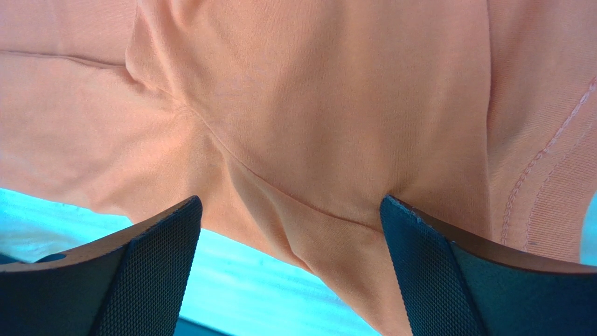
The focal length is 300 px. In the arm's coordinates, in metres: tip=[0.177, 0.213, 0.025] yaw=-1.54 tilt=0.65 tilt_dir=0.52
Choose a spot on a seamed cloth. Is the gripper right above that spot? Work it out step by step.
Seamed cloth: at (315, 153)
Going straight down, the gripper lands at: (301, 192)
Offset right in the image ~ 0.008 m
Offset up in the image ~ 0.022 m
Image right, in the arm's axes = (cos(yaw), sin(yaw)) = (cos(-1.54), sin(-1.54)) = (0.031, -1.000)
Image up, in the arm's axes = (-sin(yaw), cos(yaw)) = (1.000, 0.031)
Move = offset right * image right + offset up * image up = 0.008 * (0.031, -1.000) + 0.022 * (1.000, 0.031) = (0.022, -0.007) m
Target = tip + move = (0.177, 0.213) + (0.022, -0.007) = (0.199, 0.206) m
Distance to move = sqrt(0.022**2 + (-0.007)**2) = 0.023 m
Lined up (within 0.02 m)? 0.023 >= 0.02, so no
